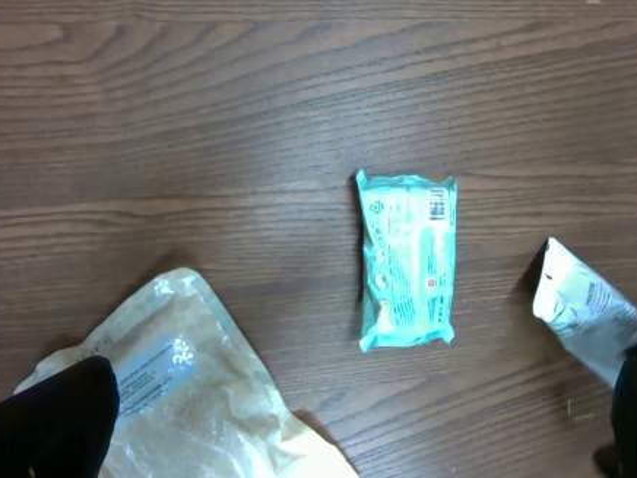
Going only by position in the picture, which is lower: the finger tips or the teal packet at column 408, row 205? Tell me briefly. The finger tips are lower in the picture.
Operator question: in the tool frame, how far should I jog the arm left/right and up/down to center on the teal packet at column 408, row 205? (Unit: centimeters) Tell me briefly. Move 3.7 cm to the right and 7.4 cm down.
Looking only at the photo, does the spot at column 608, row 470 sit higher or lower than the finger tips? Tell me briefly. The spot at column 608, row 470 is lower in the photo.
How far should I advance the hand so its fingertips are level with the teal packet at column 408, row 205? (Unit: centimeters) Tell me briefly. Around 24.5 cm to go.
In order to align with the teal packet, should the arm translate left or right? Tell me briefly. Going by the photo, right.
